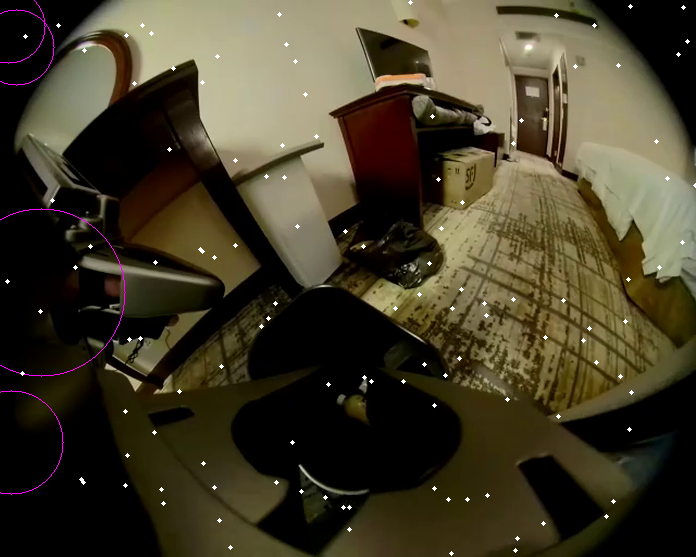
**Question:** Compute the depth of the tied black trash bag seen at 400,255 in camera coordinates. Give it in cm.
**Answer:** Approximately 58.2 cm.

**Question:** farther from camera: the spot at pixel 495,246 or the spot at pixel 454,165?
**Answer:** The spot at pixel 454,165.

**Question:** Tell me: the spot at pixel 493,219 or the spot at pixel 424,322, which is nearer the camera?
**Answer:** The spot at pixel 424,322.

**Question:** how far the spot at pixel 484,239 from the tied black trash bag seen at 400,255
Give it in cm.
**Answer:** Approximately 51.5 cm.

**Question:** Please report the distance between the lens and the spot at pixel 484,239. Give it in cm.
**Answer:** Approximately 67.6 cm.

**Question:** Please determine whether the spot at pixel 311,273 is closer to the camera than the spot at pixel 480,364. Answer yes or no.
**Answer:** No.

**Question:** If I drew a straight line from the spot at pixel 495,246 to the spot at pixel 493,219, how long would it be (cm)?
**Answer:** Approximately 29.4 cm.

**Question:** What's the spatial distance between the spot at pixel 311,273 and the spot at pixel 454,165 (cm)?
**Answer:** Approximately 100.8 cm.

